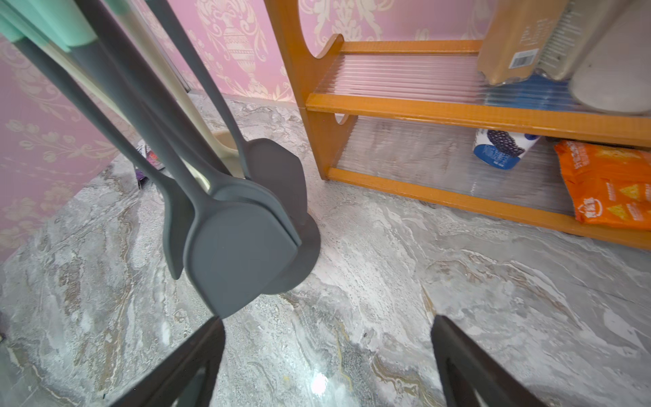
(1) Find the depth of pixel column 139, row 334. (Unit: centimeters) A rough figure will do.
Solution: 34 centimeters
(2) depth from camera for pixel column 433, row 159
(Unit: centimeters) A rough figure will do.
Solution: 40 centimeters
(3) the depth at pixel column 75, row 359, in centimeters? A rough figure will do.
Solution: 34 centimeters
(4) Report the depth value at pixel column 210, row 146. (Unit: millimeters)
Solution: 220 millimeters
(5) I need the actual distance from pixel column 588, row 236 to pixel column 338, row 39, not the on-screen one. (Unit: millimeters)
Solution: 404 millimeters
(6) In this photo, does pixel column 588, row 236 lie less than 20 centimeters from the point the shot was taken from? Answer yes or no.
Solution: no
